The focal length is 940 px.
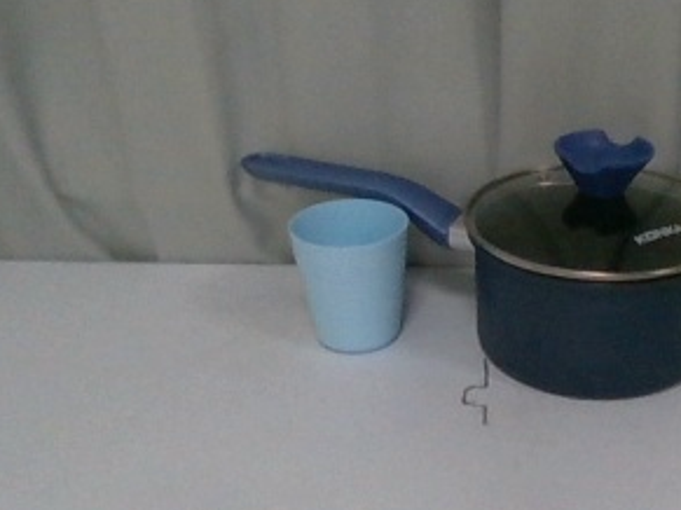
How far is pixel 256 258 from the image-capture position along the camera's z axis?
0.739m

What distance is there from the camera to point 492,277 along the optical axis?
1.828ft

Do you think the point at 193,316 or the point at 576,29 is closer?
the point at 576,29

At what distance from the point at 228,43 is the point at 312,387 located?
0.232 meters

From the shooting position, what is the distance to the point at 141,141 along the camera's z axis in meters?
0.688

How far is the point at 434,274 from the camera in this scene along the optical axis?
727 mm

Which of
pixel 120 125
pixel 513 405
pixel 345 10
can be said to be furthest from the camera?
pixel 120 125

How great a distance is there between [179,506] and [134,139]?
283mm

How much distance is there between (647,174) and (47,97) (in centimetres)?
41.0

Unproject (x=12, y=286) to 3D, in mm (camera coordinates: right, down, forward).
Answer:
(-244, 26, 757)

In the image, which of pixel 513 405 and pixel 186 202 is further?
pixel 186 202

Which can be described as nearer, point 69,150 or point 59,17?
point 59,17

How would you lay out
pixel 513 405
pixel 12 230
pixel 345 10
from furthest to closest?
1. pixel 12 230
2. pixel 345 10
3. pixel 513 405

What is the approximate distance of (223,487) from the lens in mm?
520

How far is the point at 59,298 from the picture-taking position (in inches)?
28.94

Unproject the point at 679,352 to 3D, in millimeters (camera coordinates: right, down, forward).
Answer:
(206, 58, 545)

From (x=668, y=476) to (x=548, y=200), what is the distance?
190mm

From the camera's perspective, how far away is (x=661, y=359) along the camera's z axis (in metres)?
0.541

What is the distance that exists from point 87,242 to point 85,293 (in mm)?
43

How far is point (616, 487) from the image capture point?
19.00 inches

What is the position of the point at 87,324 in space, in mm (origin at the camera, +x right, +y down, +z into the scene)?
(-175, 50, 694)

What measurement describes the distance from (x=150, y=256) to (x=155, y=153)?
0.099 m

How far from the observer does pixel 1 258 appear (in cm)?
78.1
